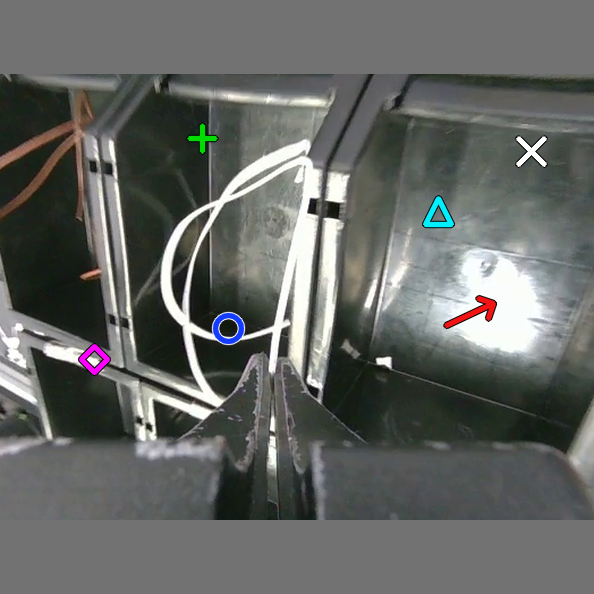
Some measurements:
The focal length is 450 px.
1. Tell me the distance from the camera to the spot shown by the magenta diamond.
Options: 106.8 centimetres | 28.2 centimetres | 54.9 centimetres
28.2 centimetres
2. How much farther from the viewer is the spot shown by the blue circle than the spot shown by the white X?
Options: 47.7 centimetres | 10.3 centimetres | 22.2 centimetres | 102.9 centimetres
10.3 centimetres
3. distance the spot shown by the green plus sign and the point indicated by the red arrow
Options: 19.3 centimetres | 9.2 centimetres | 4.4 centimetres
19.3 centimetres
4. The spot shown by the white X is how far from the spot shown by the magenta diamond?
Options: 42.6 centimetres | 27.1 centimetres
27.1 centimetres
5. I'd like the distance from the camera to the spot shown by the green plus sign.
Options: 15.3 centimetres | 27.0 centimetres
27.0 centimetres
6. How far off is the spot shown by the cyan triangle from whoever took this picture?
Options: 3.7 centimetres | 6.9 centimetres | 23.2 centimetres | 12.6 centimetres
23.2 centimetres
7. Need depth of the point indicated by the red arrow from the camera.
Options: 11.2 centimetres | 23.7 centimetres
23.7 centimetres
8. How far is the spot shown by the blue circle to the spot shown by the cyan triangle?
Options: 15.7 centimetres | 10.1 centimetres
15.7 centimetres
